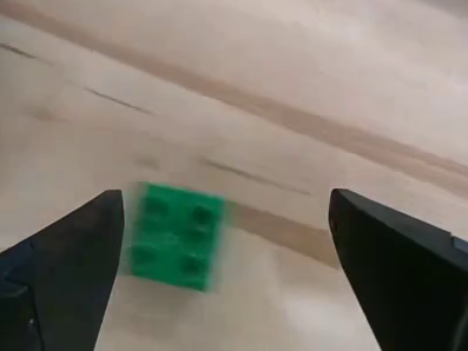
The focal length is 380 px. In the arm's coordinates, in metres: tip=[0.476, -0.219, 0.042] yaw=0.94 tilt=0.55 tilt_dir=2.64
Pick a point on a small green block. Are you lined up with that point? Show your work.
Small green block: at (177, 234)
Spot straight below the gripper: (230, 207)
Gap right in the picture ≈ -0.018 m
Gap up in the picture ≈ -0.009 m
Picture right, in the arm's axes = (cos(yaw), sin(yaw)) = (cos(0.94), sin(0.94)) = (0.590, 0.808)
Picture up, in the arm's axes = (-sin(yaw), cos(yaw)) = (-0.808, 0.590)
Move = gap right × picture right + gap up × picture up = -0.018 × (0.590, 0.808) + (-0.009) × (-0.808, 0.590) = (-0.003, -0.020) m
New position = tip + move = (0.476, -0.219) + (-0.003, -0.020) = (0.473, -0.239) m
Distance to move = √((-0.003)² + (-0.020)²) = 0.02022 m
Lined up (within 0.02 m)? 0.02022 ≥ 0.02, so no
